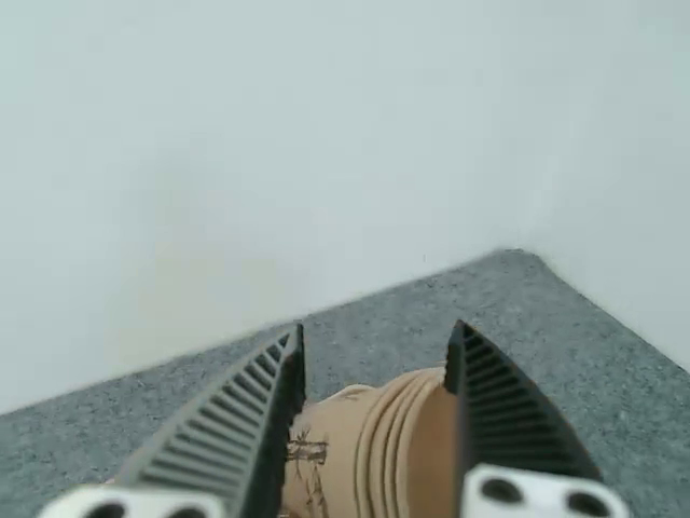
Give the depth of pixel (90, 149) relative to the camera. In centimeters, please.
32.0 centimeters.
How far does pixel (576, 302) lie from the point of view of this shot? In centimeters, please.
64.8 centimeters.
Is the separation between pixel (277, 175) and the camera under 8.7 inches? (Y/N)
N.
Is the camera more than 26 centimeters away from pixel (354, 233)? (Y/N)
Y.
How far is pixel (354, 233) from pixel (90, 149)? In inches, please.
10.5 inches.
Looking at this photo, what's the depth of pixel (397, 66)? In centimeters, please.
42.2 centimeters.
